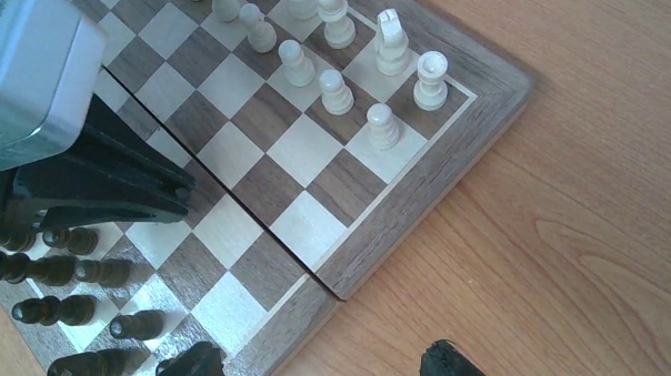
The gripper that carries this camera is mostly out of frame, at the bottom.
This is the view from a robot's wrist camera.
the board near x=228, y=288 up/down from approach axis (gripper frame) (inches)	2.4 down
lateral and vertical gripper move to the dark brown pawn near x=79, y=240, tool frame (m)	0.134 left and 0.046 down
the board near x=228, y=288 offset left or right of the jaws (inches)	1.9 left
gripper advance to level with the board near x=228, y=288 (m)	0.113
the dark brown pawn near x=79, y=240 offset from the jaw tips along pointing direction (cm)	13.4
